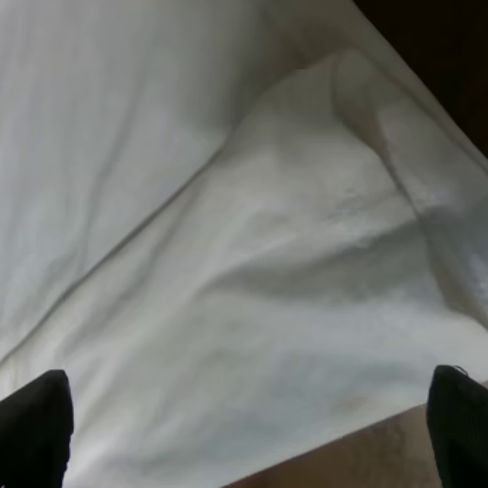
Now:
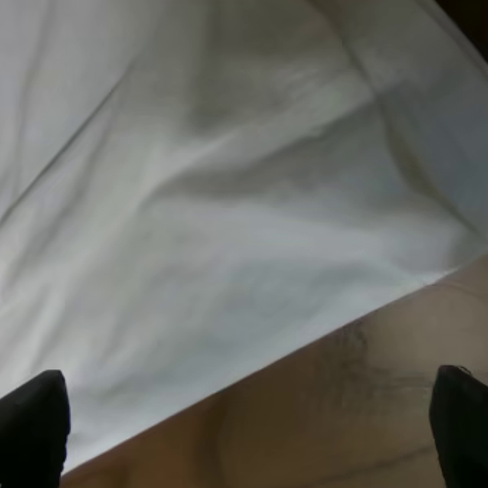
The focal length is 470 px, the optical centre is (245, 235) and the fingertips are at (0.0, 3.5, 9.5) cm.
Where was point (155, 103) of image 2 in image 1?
[218, 208]
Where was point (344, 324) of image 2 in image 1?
[383, 417]
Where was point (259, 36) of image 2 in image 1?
[316, 160]
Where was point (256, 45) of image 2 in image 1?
[313, 167]
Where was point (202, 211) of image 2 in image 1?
[254, 304]
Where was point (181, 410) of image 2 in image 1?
[220, 487]
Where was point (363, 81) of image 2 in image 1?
[407, 204]
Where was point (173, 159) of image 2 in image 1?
[231, 256]
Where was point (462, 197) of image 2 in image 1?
out of view
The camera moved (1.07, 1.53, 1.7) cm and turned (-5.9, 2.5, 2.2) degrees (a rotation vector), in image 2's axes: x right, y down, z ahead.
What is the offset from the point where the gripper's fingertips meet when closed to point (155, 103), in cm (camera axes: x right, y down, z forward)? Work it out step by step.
Match in image 1: (218, 208)
Lens distortion: small
Corrected for the turn = (218, 208) rotated by (5.9, -2.5, -2.2) degrees = (195, 160)
Shift in y = 160 - 103 = 57 px
Pixels from centre = 160 - 235 = -75 px
Depth = (focal length * move down - pixels from centre * move ahead) / shift = (470 * 1.53 - (-75) * 1.7) / 57 = (719.1 - (-127.5)) / 57 = 846.6 / 57 = 14.9 cm
Right of the camera = (x - centre x) * depth / focal length = (155 - 245) * 14.9 / 470 = -2.9 cm
Down from the camera = (y - centre y) * depth / focal length = (103 - 235) * 14.9 / 470 = -4.2 cm
Offset = (right, down, depth) - fingertips = (-2.9, -4.2, 14.9) - (0.0, 3.5, 9.5) = (-2.9, -7.7, 5.4) cm
Between the fingers? no
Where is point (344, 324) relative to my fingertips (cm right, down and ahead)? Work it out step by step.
Match in image 1: (383, 417)
Lens distortion: small
Corrected for the turn = (383, 417) rotated by (5.9, -2.5, -2.2) degrees = (363, 357)
Shift in y = 357 - 324 = 33 px
Pixels from centre = 357 - 235 = 122 px
Depth = (focal length * move down - pixels from centre * move ahead) / shift = (470 * 1.53 - 122 * 1.7) / 33 = (719.1 - 207.4) / 33 = 511.7 / 33 = 15.5 cm
Right of the camera = (x - centre x) * depth / focal length = (344 - 245) * 15.5 / 470 = 3.3 cm
Down from the camera = (y - centre y) * depth / focal length = (324 - 235) * 15.5 / 470 = 2.9 cm
Offset = (right, down, depth) - fingertips = (3.3, 2.9, 15.5) - (0.0, 3.5, 9.5) = (3.3, -0.6, 6.0) cm
Between the fingers? no
